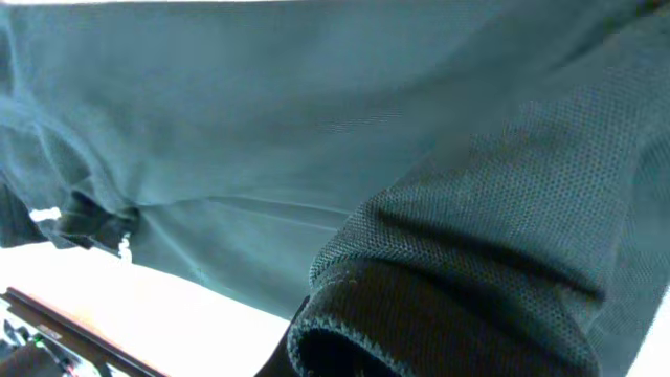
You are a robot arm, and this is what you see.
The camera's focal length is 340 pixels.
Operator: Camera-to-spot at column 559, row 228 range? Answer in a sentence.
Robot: From where the picture was taken, the spot at column 559, row 228 is about 0.081m away.
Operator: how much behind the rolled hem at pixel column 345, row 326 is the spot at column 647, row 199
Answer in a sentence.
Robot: Subtracting the depth of the rolled hem at pixel column 345, row 326 from that of the spot at column 647, row 199 gives 0.032m.
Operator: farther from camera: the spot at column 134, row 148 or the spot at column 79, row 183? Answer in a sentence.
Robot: Between the spot at column 134, row 148 and the spot at column 79, row 183, the more distant from the lens is the spot at column 79, row 183.
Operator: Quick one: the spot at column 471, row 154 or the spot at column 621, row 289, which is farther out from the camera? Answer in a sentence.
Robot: In this photo, of the spot at column 621, row 289 and the spot at column 471, row 154, the more distant one is the spot at column 621, row 289.
